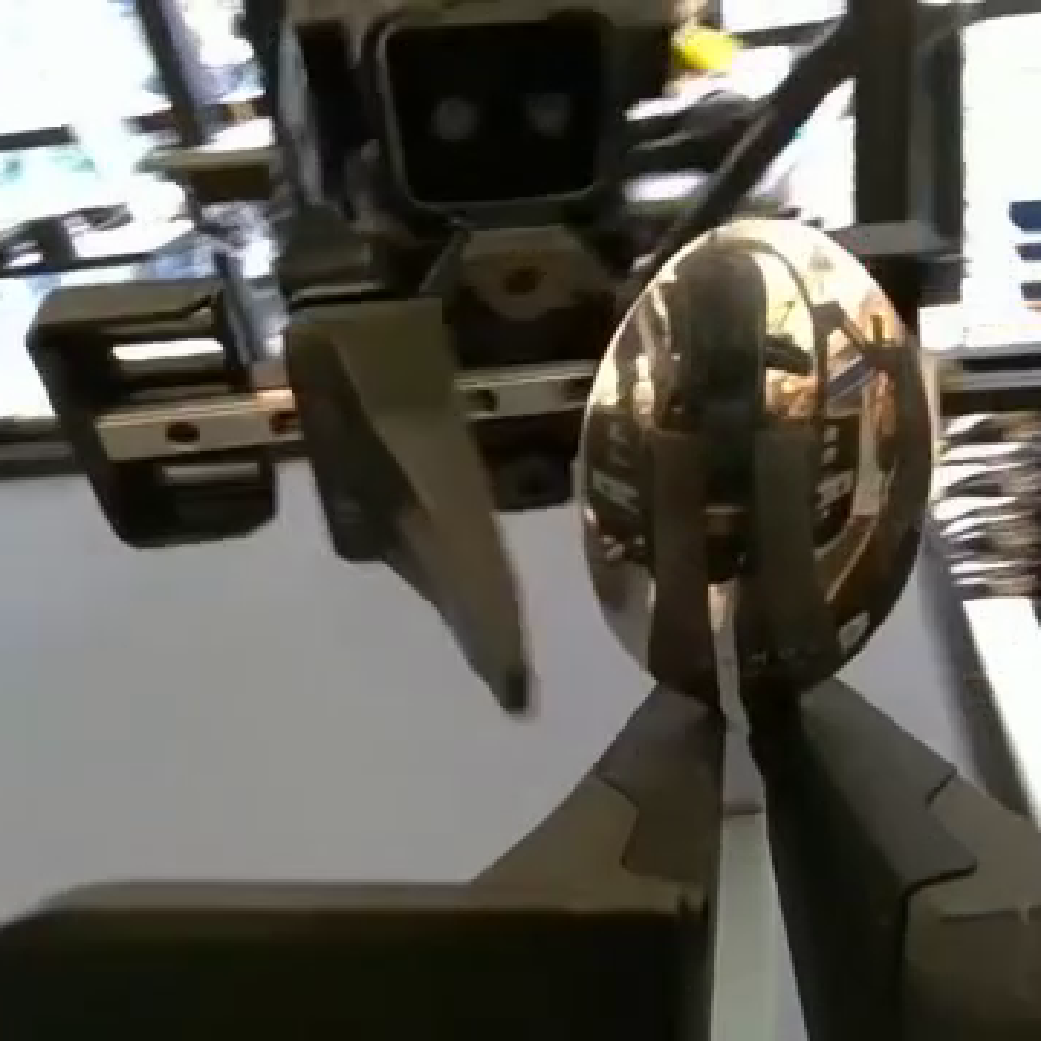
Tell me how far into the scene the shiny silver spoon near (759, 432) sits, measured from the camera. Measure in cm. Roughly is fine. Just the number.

9

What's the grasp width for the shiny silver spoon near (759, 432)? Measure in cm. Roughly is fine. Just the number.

4

